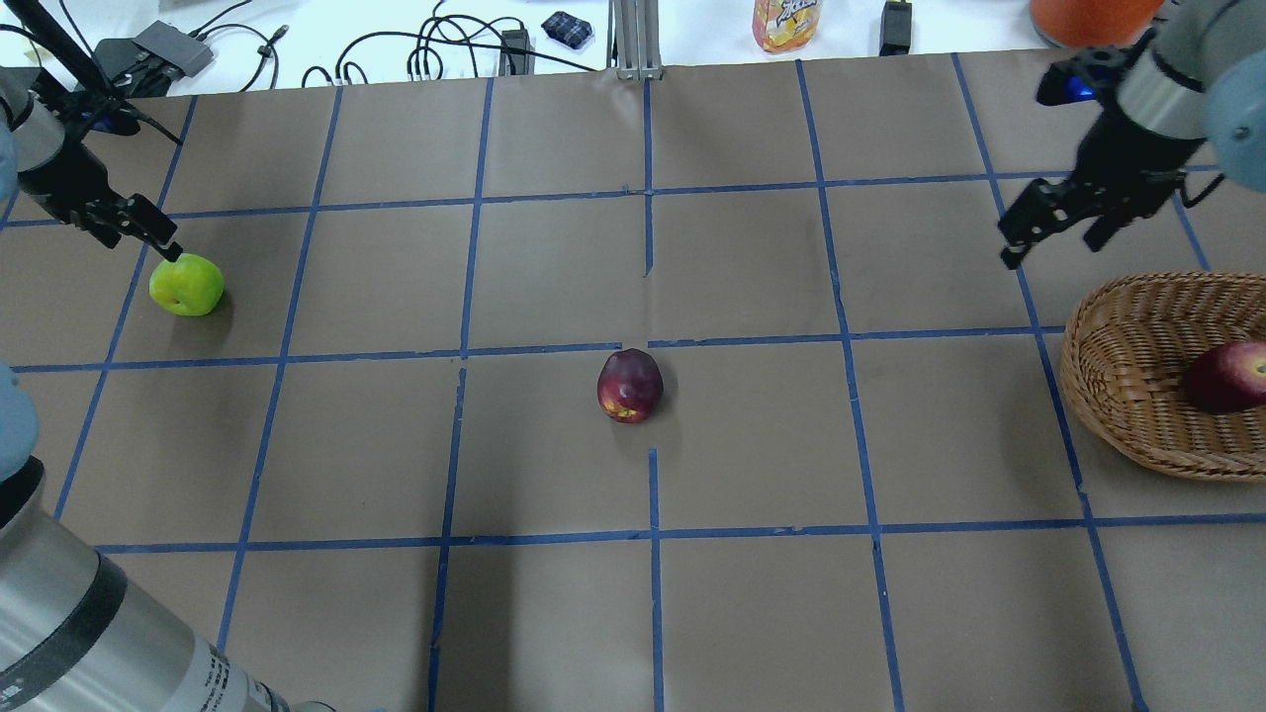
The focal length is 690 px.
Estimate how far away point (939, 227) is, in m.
0.934
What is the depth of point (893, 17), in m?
1.177
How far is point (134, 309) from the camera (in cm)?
95.1
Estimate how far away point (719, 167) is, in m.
0.991
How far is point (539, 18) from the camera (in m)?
1.243
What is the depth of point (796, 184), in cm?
97.6
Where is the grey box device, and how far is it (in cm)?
(189, 53), 122.7 cm
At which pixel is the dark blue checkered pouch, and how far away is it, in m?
(573, 32), 1.210 m
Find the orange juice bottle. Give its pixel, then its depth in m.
(777, 26), 1.147 m
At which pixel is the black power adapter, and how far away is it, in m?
(523, 63), 1.160 m
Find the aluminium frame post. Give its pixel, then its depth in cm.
(634, 23), 97.4 cm
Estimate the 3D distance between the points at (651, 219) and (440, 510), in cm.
47.4
